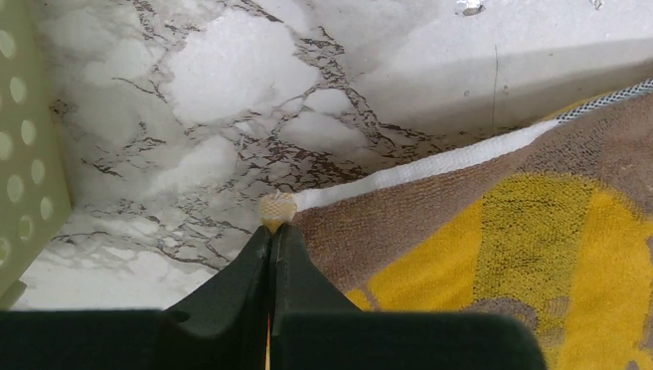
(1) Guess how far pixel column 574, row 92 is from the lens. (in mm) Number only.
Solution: 179
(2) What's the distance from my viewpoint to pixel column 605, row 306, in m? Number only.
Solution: 0.219
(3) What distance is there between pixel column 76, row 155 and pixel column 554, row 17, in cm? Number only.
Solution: 19.6
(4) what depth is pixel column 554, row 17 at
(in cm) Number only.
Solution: 16.7
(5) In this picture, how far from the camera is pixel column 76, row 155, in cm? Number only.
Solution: 17.0
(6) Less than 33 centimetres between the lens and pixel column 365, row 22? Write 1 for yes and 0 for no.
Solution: 1
